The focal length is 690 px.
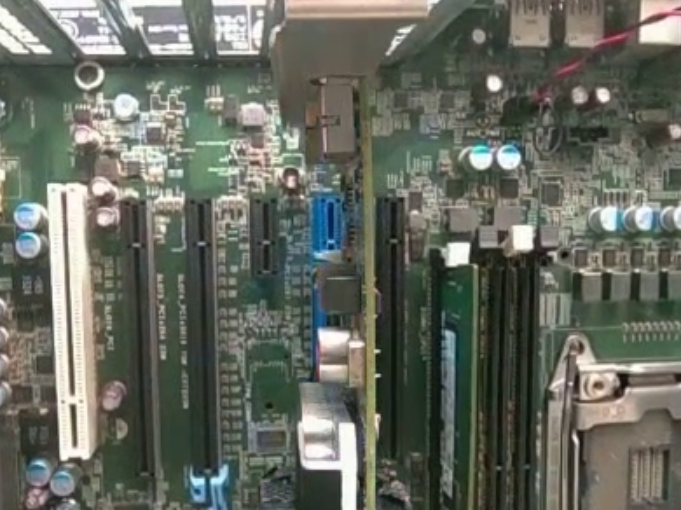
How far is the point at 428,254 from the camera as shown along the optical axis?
23.5 centimetres

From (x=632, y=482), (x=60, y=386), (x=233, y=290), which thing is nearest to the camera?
(x=60, y=386)

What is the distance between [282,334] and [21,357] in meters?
0.085

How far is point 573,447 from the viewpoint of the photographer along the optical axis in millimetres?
241

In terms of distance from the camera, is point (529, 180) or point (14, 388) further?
point (529, 180)

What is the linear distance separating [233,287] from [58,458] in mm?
80

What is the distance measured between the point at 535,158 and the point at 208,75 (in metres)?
0.112

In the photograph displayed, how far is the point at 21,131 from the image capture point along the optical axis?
0.214 meters

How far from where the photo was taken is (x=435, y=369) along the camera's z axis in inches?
9.14

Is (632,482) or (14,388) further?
(632,482)

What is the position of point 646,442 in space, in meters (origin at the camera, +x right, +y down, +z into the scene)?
(0.109, 0.067, 0.247)

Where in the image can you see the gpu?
(336, 447)

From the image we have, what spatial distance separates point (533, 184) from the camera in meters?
0.239

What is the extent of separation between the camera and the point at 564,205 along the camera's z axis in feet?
0.791

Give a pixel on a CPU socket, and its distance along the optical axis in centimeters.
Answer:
[648,465], 24.8 centimeters

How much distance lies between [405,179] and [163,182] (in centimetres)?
8.0

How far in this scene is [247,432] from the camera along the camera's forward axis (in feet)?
0.749

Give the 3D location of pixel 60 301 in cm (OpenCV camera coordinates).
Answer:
(-8.6, 1.4, 20.5)

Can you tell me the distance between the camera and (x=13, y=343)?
0.215 m
